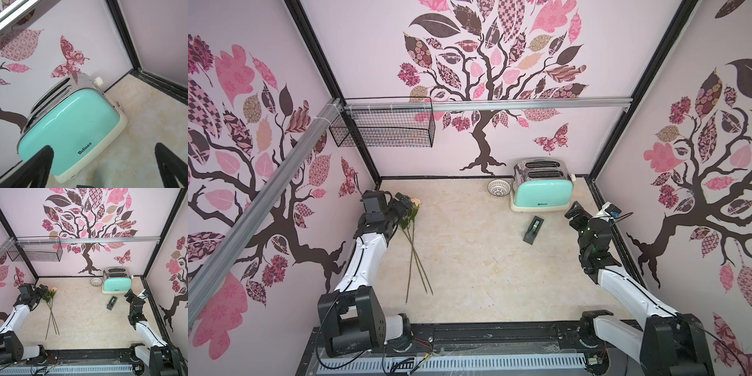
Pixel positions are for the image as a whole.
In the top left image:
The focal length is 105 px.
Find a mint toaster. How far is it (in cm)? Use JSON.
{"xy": [71, 127], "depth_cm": 25.9}
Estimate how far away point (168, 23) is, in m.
0.286
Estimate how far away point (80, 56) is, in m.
0.491
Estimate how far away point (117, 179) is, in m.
0.259
